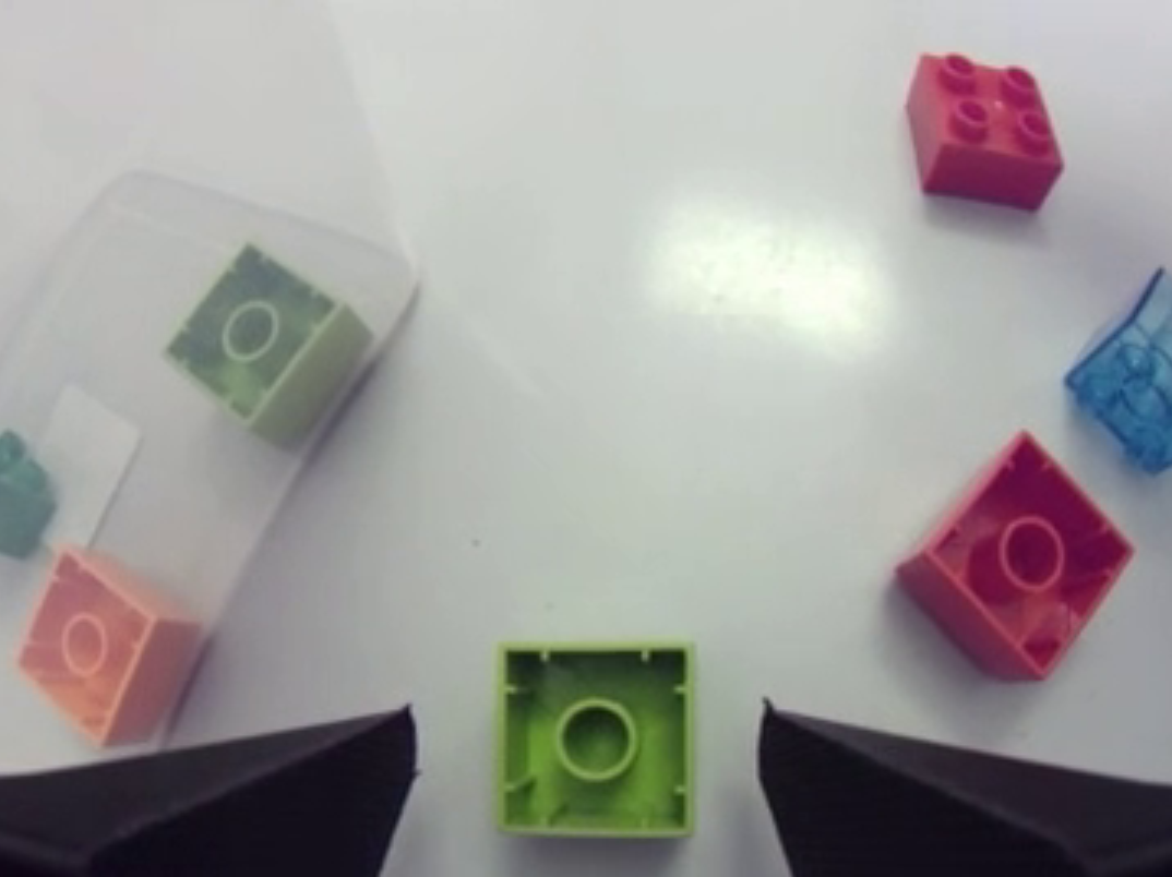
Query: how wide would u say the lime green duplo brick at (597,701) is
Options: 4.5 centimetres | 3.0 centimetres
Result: 3.0 centimetres
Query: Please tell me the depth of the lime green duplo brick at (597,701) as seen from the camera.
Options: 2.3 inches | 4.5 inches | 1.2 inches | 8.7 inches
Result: 4.5 inches
